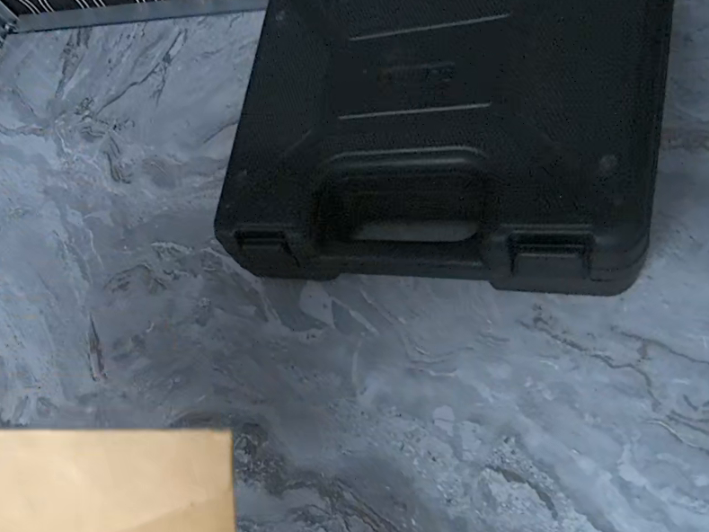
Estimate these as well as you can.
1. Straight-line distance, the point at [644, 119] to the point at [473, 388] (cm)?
14.7 cm
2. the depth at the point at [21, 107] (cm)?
60.7 cm
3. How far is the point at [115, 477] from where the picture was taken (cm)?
13.7 cm
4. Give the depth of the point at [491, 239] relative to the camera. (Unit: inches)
12.6 in
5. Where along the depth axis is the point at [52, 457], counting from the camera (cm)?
13.5 cm
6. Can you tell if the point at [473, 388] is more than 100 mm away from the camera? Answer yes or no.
yes
